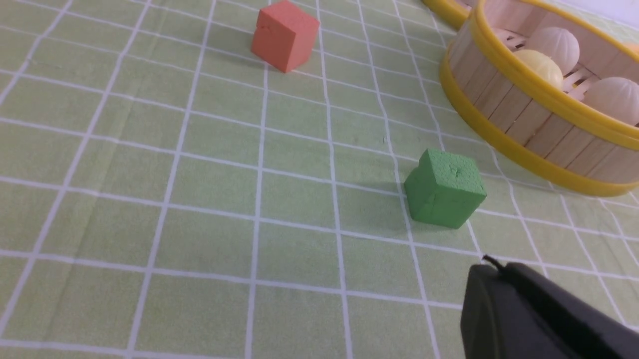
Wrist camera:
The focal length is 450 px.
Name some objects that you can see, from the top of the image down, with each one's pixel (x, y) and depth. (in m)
1. red cube: [284, 36], 0.330 m
2. white egg: [559, 44], 0.429 m
3. yellow egg: [539, 63], 0.373 m
4. white egg: [617, 98], 0.394 m
5. round wicker basket: [547, 130], 0.349 m
6. green cube: [445, 189], 0.266 m

